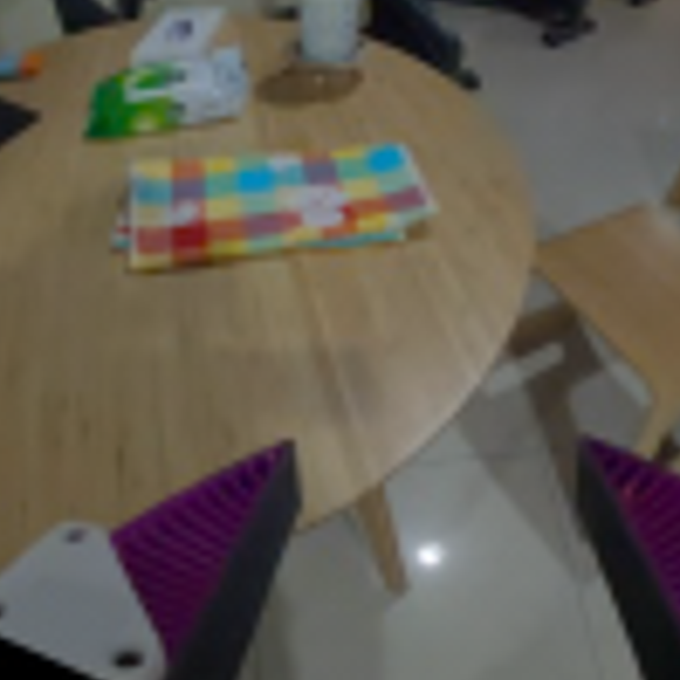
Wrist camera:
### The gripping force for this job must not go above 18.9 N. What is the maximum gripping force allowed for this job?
18.9 N

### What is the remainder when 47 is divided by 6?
The remainder is 5

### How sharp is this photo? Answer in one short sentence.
The photo is blurry, with little fine detail.

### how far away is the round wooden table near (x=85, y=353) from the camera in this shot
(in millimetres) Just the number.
454

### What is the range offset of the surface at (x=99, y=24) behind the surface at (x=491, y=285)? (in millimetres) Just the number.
938

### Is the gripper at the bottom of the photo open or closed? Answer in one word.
Open

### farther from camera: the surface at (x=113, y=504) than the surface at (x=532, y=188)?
No

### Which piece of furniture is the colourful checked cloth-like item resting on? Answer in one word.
Table

